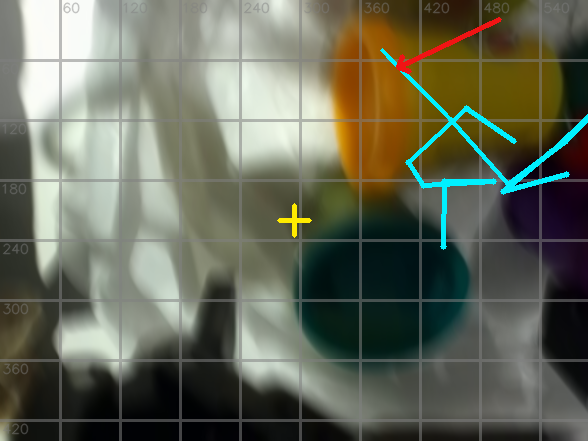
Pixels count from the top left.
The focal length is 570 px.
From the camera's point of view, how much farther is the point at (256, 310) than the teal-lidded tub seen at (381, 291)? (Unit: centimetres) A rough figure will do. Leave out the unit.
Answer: 3
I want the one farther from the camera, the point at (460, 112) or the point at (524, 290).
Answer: point at (524, 290)
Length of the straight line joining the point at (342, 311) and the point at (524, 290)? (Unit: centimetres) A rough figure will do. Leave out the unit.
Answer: 10
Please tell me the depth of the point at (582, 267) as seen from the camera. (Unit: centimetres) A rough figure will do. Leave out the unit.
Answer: 17
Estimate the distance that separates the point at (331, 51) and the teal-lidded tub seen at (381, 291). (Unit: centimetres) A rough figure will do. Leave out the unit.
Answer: 8
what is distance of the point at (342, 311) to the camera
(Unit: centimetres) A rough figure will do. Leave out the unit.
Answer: 17
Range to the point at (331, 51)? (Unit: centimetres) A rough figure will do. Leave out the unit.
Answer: 19
